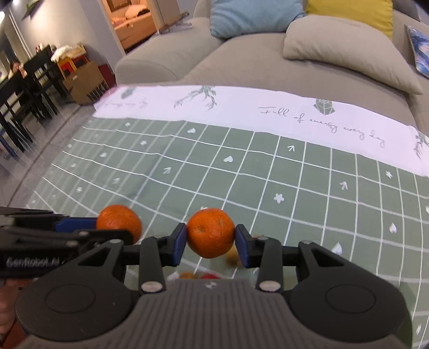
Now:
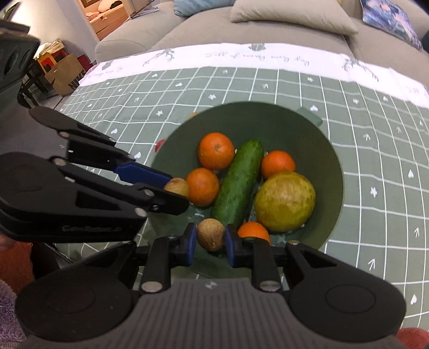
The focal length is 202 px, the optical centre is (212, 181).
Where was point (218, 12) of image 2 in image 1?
[263, 39]
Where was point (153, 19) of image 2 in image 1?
[186, 38]
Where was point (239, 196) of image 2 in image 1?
out of view
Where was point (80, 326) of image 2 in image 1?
on the gripper
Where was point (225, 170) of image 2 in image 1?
hidden
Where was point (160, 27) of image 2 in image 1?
[194, 49]
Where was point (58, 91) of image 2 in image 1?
[75, 99]
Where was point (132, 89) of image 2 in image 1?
[161, 148]
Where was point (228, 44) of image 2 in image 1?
[286, 95]
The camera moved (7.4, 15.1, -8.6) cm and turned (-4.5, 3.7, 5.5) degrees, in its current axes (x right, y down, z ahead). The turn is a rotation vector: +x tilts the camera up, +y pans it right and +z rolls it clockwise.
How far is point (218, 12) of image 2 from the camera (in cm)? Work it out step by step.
Match in image 1: (263, 39)
Lens distortion: too large to triangulate
Depth ≈ 64.5 cm
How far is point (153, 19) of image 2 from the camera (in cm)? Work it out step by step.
Match in image 1: (186, 38)
Lens distortion: too large to triangulate
Depth ≈ 67.4 cm
